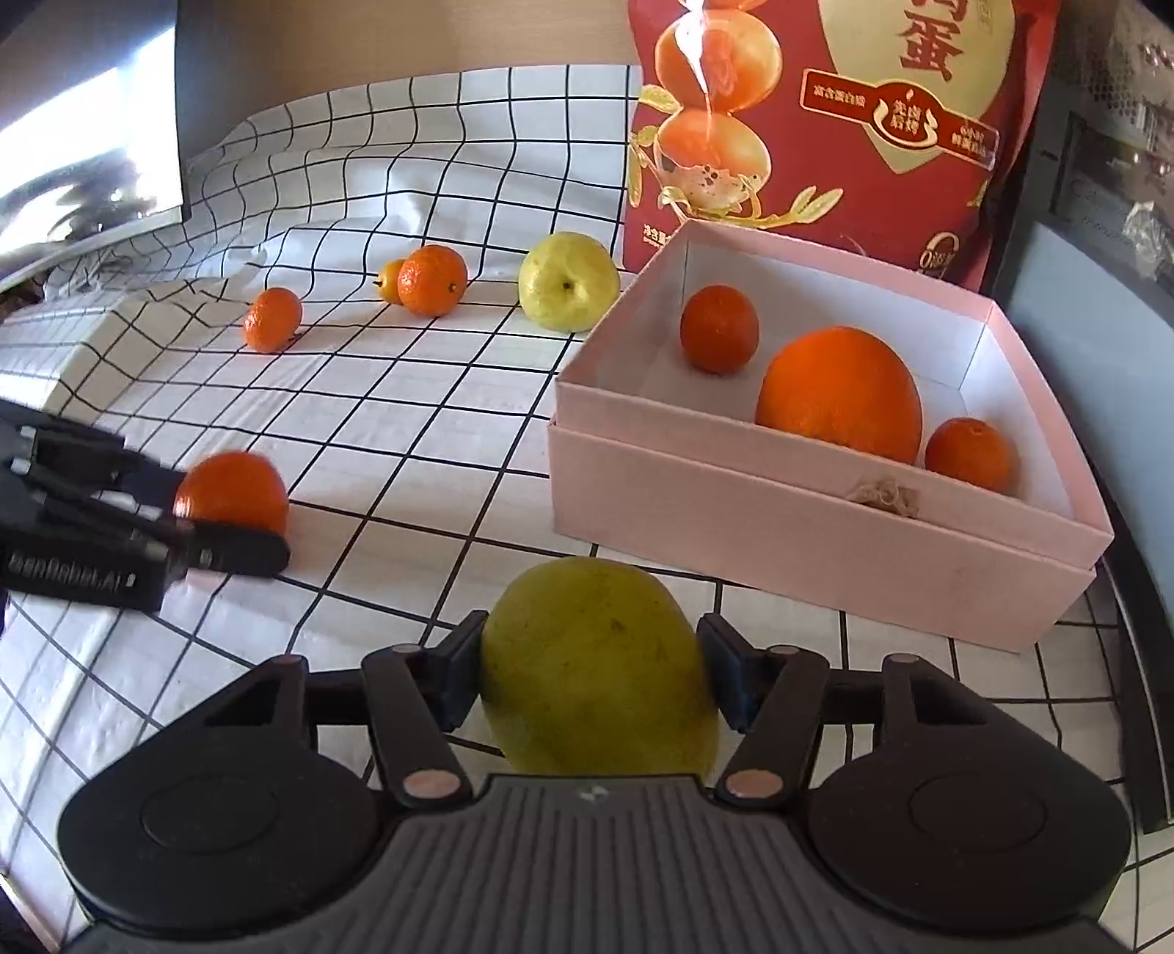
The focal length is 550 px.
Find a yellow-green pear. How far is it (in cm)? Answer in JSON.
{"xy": [599, 668], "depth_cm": 9.8}
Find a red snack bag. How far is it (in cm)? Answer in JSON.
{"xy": [822, 111], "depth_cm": 22.9}
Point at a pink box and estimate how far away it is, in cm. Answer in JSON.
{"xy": [808, 544], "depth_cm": 16.7}
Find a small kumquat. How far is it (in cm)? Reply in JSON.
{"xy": [391, 281], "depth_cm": 33.8}
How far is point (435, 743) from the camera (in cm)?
6.4
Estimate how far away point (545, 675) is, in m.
0.099
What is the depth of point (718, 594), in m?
0.189
